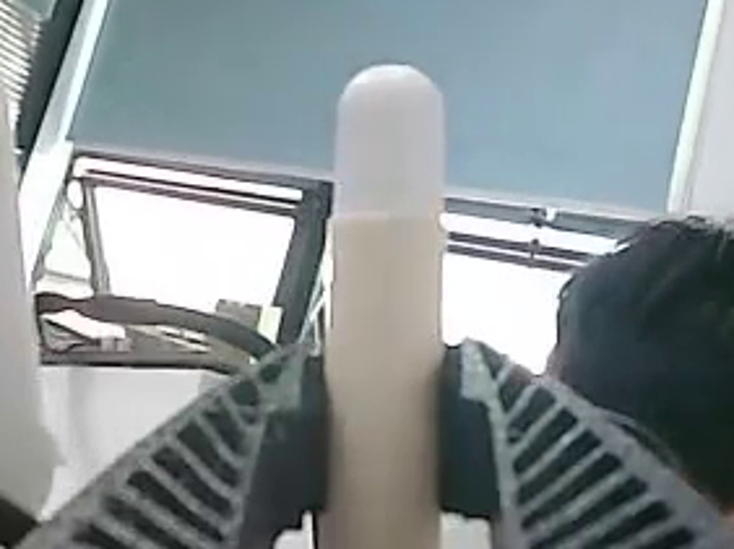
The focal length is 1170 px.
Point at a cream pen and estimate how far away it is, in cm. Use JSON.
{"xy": [389, 232], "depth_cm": 13.7}
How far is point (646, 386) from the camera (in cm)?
72.7
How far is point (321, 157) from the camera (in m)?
2.703
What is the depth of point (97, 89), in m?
3.136
